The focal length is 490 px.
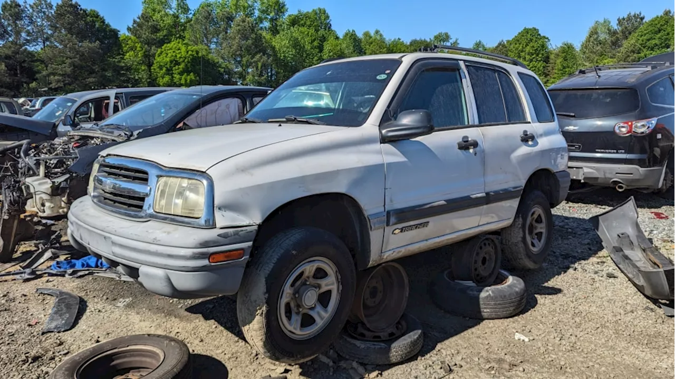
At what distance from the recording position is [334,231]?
124 inches

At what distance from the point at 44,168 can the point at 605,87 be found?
296 inches

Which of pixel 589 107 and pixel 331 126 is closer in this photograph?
pixel 331 126

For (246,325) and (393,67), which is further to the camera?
(393,67)

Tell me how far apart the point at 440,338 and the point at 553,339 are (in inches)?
32.2

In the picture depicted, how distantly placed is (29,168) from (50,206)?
985mm

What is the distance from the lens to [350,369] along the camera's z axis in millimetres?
3035

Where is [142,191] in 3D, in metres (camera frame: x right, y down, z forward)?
(-1.09, 0.01, 2.72)

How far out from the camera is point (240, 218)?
2518 millimetres

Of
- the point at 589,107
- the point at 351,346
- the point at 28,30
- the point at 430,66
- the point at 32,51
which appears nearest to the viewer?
the point at 351,346

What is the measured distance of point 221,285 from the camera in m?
2.49

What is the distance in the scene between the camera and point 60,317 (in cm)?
368

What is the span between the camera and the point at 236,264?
2.52 m

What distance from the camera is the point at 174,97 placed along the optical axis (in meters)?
6.30

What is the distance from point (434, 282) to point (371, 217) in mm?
1309

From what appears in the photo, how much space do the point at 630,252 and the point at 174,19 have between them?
80912 mm

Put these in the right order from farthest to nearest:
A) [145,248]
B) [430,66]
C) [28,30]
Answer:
[28,30], [430,66], [145,248]

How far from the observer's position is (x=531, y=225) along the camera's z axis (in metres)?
4.80

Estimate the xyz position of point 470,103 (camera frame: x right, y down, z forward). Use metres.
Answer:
(1.10, -0.71, 4.02)

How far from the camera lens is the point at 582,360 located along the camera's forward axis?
3215 mm

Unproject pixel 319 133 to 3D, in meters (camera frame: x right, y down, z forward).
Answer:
(-0.11, -0.35, 3.04)

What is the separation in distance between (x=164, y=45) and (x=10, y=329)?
53.0 meters
